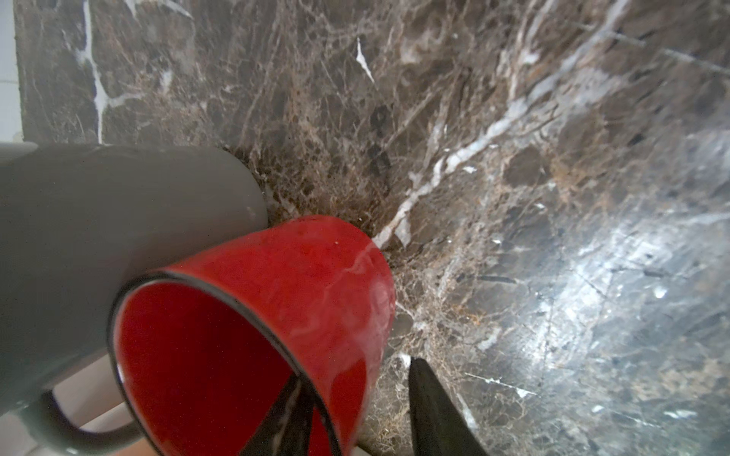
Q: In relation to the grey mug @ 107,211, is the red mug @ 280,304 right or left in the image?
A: right
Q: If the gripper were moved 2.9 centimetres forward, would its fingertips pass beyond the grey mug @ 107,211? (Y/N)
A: Y
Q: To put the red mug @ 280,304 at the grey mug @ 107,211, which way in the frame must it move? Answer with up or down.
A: up
